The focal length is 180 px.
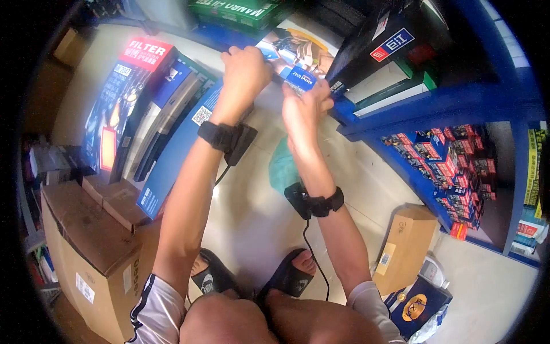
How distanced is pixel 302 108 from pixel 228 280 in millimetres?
524

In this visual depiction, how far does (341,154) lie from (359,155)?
0.075 metres

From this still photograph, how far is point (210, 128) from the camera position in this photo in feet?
0.746

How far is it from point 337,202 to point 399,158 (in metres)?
0.385

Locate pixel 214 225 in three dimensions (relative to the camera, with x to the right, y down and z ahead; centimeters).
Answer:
(-21.6, 14.2, 50.1)

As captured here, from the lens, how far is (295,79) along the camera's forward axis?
320 millimetres

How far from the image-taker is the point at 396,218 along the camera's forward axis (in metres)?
0.554

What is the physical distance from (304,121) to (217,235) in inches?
17.42

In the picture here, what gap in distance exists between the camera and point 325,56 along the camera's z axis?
0.347 meters

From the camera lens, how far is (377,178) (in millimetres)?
576

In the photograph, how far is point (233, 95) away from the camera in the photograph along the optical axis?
0.689ft

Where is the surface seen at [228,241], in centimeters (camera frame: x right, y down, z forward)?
(-17.7, 19.6, 50.7)

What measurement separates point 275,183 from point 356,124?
28.3 cm

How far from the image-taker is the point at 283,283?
490 mm

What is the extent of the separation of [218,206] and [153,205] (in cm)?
22.6

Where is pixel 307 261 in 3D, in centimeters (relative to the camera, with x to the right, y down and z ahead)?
(7.4, 26.7, 52.3)

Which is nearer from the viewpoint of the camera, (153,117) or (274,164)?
(153,117)

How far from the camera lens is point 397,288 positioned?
0.553 metres

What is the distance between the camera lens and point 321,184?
0.257 meters
